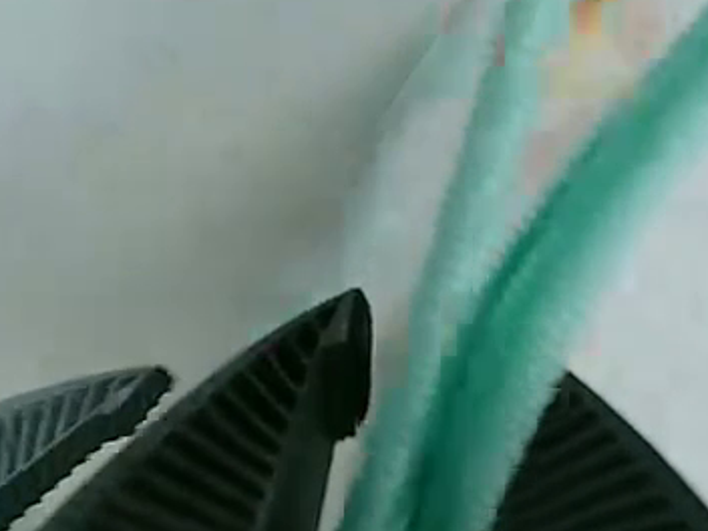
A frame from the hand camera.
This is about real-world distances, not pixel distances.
how far away is the spot at pixel x=260, y=182 from the spot at pixel x=53, y=359
Answer: Roughly 3.8in
Tell me the distance between the camera and the spot at pixel x=692, y=286.
Answer: Roughly 11.3in
What is the depth value of the spot at pixel x=260, y=182?
Answer: Roughly 12.5in
Checking: how far is the spot at pixel x=7, y=35 from my camera right now?
Answer: Roughly 13.2in
Tell me which of the spot at pixel x=644, y=467 and the spot at pixel x=53, y=359 is more distant from the lens.
Answer: The spot at pixel x=53, y=359
